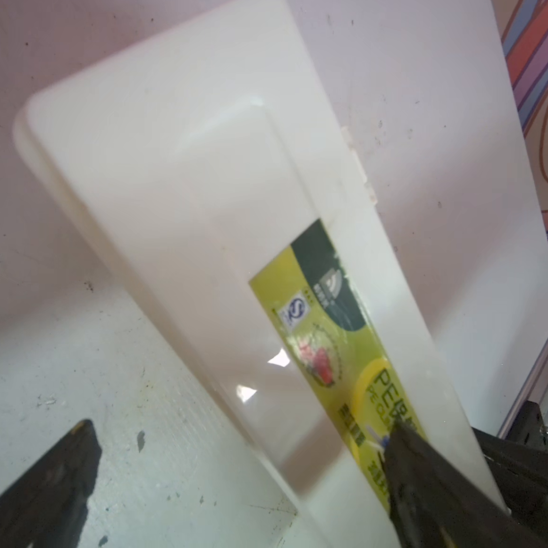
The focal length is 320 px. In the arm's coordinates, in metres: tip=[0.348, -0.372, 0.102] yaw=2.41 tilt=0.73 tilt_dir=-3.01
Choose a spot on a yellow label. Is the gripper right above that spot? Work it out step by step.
Yellow label: at (316, 315)
Going straight down, the gripper lands at: (157, 371)
Gap right in the picture ≈ 0.022 m
Gap up in the picture ≈ 0.034 m
Picture right, in the arm's axes = (cos(yaw), sin(yaw)) = (cos(2.41), sin(2.41)) = (-0.744, 0.668)
Picture up, in the arm's axes = (-sin(yaw), cos(yaw)) = (-0.668, -0.744)
Move = gap right · picture right + gap up · picture up = 0.022 · (-0.744, 0.668) + 0.034 · (-0.668, -0.744) = (-0.039, -0.011) m
Goal = tip + move = (0.348, -0.372) + (-0.039, -0.011) = (0.309, -0.383) m
Length of the move = √((-0.039)² + (-0.011)²) = 0.041 m
Lined up (within 0.02 m)? 0.041 ≥ 0.02, so no
